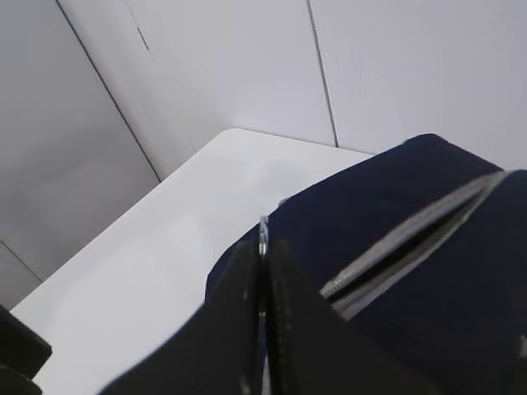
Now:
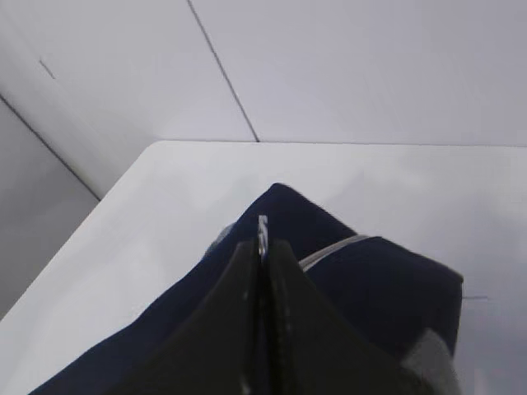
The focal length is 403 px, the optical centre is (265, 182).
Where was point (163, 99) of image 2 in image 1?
[250, 88]
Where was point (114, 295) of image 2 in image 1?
[175, 264]
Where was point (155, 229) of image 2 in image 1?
[222, 210]
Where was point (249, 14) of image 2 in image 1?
[367, 17]
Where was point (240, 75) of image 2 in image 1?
[337, 76]
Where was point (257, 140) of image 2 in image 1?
[336, 144]
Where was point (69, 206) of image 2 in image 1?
[127, 176]
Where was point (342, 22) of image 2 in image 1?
[465, 40]
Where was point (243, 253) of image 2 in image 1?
on the gripper
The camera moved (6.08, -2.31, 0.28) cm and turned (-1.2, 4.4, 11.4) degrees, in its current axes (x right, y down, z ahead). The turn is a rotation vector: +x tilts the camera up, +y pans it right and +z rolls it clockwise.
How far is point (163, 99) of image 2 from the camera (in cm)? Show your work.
In image 1: (250, 88)
Lens distortion: small
Without the rotation = (250, 88) rotated by (1.2, -4.4, -11.4) degrees = (199, 86)
Disparity in x = 199 - 163 = 36 px
Pixels from centre = 199 - 265 = -66 px
Depth = (focal length × move right - pixels from centre × move ahead) / disparity = (403 × 6.08 - (-66) × 0.28) / 36 = (2450.24 - (-18.48)) / 36 = 2468.72 / 36 = 68.6 cm
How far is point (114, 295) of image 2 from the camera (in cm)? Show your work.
In image 1: (175, 264)
Lens distortion: small
Without the rotation = (175, 264) rotated by (1.2, -4.4, -11.4) degrees = (160, 276)
Disparity in x = 160 - 114 = 46 px
Pixels from centre = 160 - 265 = -105 px
Depth = (focal length × move right - pixels from centre × move ahead) / disparity = (403 × 6.08 - (-105) × 0.28) / 46 = (2450.24 - (-29.4)) / 46 = 2479.64 / 46 = 53.9 cm
